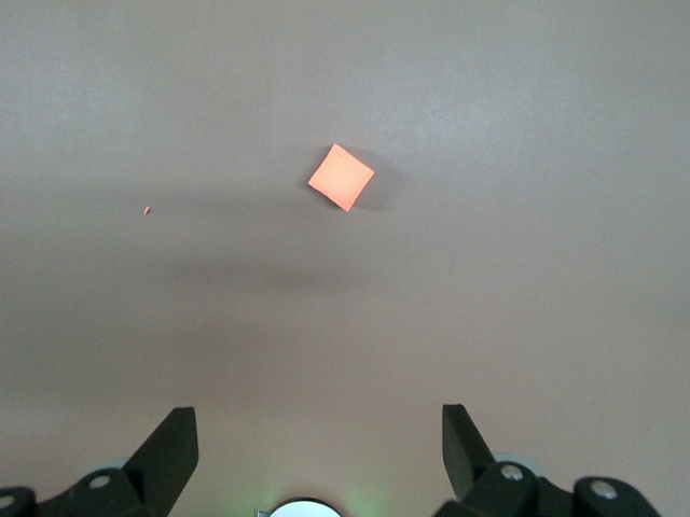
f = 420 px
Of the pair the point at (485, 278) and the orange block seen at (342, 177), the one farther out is the point at (485, 278).
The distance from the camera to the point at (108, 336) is 662 mm.
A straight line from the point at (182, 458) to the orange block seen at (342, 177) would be 425 mm long.
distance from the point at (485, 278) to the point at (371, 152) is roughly 245 mm
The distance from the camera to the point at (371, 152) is 569 mm.
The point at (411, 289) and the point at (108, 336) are 485 mm apart.
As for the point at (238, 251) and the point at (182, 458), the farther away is the point at (238, 251).
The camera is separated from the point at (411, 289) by 616 mm.
